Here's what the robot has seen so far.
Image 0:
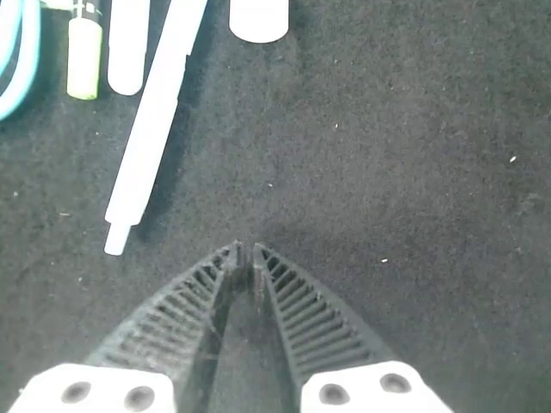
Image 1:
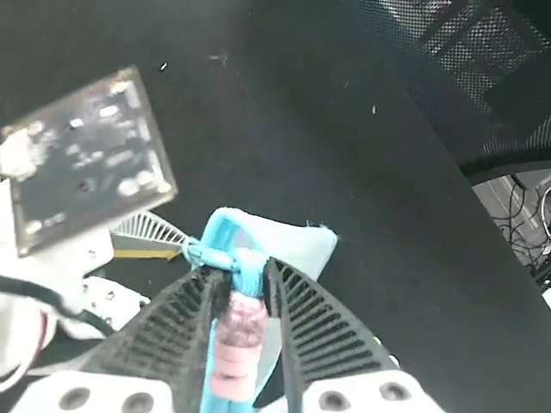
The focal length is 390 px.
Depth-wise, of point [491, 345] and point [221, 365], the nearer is point [221, 365].
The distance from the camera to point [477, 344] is 38.7 cm.
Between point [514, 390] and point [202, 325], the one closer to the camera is point [202, 325].
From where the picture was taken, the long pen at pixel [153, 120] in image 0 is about 14.7 cm away.
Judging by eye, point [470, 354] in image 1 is 38.2 cm from the camera.
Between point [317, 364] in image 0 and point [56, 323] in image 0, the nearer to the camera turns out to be point [317, 364] in image 0.
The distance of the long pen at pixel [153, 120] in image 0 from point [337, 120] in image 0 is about 7.0 cm.
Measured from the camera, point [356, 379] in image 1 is 7.7 cm away.
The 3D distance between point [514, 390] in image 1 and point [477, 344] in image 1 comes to 5.8 cm.
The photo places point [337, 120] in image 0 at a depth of 15.2 cm.
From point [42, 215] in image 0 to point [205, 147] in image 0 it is 6.7 cm.
